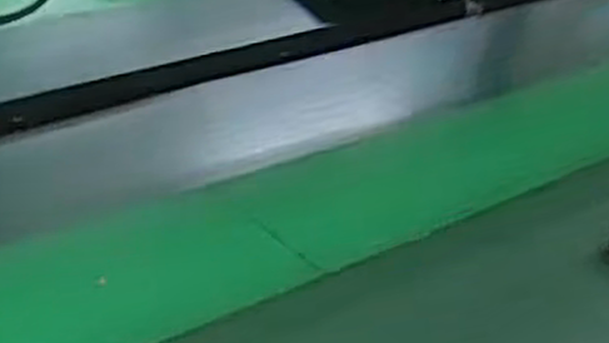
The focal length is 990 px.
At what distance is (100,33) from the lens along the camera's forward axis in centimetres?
113.4

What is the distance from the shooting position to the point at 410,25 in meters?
1.07

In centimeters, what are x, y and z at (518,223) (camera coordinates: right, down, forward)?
(15.4, 3.7, 75.4)

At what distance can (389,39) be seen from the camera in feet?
3.47

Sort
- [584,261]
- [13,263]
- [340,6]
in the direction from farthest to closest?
[340,6] → [584,261] → [13,263]

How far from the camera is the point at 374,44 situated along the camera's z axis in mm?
1061

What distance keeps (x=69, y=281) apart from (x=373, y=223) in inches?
9.11

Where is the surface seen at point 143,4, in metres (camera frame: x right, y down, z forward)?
(-0.191, -0.198, 1.154)

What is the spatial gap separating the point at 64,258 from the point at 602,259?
37.9 cm

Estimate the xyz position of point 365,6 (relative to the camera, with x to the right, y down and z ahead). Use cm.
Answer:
(6.5, -17.7, 107.3)

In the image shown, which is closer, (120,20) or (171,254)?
(171,254)

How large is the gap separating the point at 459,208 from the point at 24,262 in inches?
12.64

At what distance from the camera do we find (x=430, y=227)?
2.455 ft

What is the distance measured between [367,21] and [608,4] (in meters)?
1.24

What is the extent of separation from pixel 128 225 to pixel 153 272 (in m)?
0.06

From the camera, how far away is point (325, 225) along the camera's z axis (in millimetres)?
753

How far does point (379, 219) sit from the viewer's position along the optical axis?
75.6 centimetres

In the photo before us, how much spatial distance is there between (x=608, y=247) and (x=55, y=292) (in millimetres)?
389

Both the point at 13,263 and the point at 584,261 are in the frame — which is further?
the point at 584,261

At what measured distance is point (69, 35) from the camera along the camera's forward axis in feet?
3.71

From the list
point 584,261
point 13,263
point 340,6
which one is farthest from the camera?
point 340,6

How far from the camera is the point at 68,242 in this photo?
69.2cm
